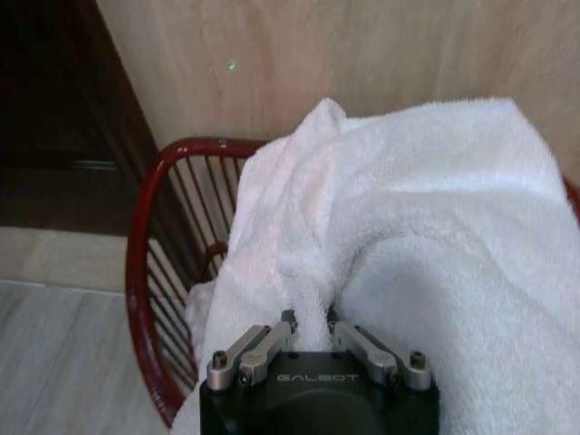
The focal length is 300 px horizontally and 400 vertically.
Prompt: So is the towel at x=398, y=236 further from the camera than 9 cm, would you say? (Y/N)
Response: Y

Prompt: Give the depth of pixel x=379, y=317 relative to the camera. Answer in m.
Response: 0.166 m

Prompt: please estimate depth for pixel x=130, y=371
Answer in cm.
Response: 50.2 cm

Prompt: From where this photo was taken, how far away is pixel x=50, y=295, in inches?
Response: 22.6 in

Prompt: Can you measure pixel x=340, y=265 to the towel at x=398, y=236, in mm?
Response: 39 mm

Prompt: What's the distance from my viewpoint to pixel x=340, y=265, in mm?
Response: 188 mm

